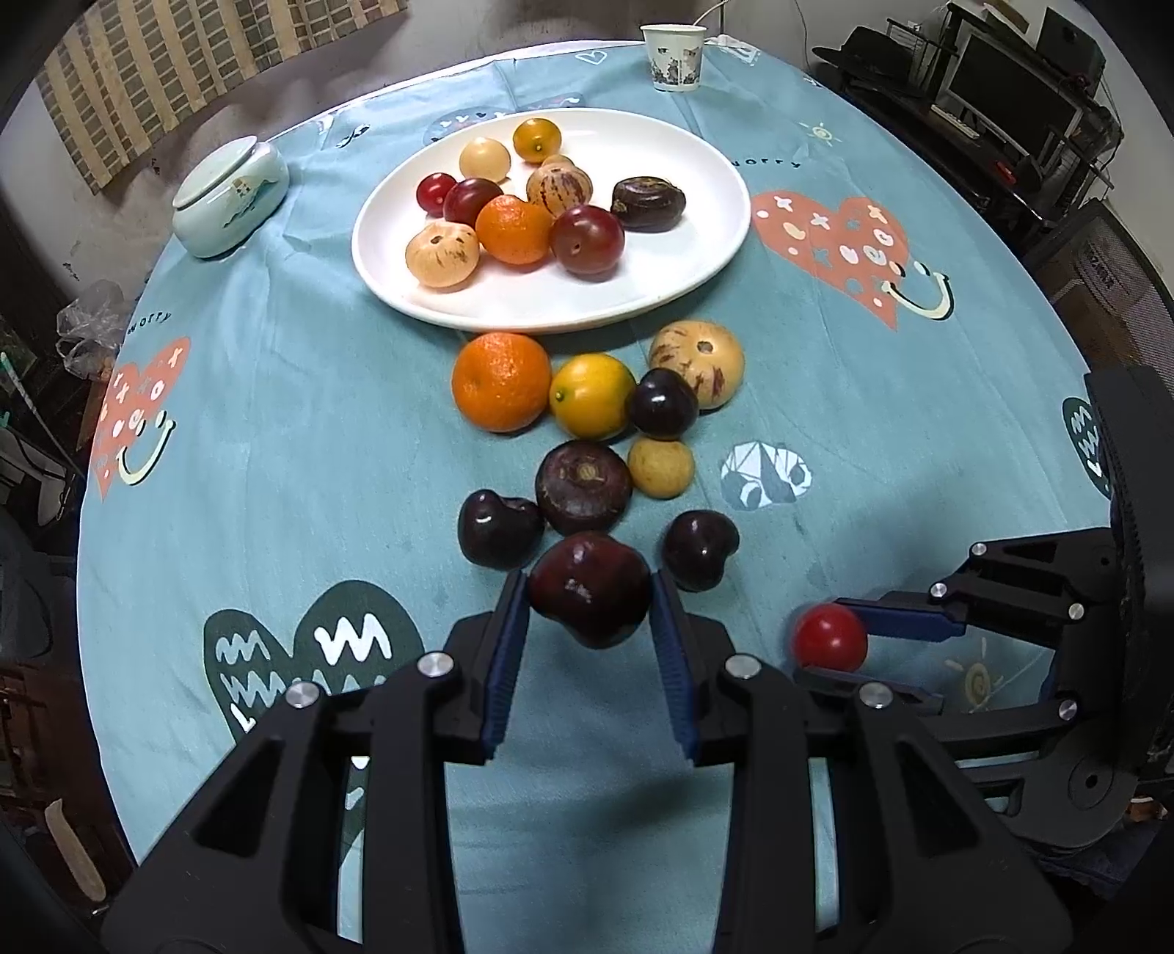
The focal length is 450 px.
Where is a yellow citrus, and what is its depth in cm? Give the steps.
Position in the image: (591, 394)
Edge pixels: (583, 439), (598, 353)
Size in the image = √((598 − 583)² + (439 − 353)²) = 87 px
Physical size ≈ 3.7 cm
Depth = focal length × physical size ÷ size in the image = 450 × 3.7 ÷ 87 = 19.1 cm
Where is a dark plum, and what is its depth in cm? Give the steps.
Position in the image: (588, 599)
Edge pixels: (546, 552), (642, 621)
Size in the image = √((642 − 546)² + (621 − 552)²) = 118 px
Physical size ≈ 3.1 cm
Depth = focal length × physical size ÷ size in the image = 450 × 3.1 ÷ 118 = 11.8 cm
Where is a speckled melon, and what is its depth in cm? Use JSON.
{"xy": [698, 362], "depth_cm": 19.0}
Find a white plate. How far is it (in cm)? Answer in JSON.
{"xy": [704, 243], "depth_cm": 24.4}
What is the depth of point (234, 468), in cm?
20.6
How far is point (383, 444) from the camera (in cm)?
21.0
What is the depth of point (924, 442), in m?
0.20
